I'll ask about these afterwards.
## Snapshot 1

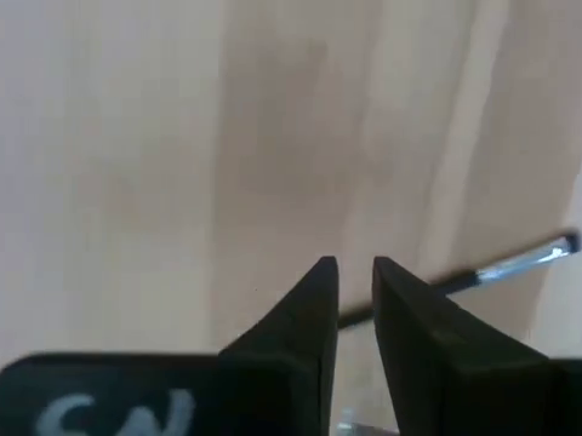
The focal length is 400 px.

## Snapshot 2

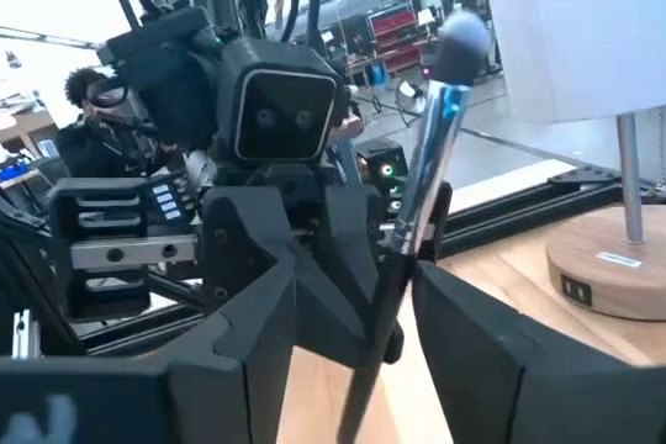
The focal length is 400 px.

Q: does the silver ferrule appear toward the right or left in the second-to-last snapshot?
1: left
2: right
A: 2
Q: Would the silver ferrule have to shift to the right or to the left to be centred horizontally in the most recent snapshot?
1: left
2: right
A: 1
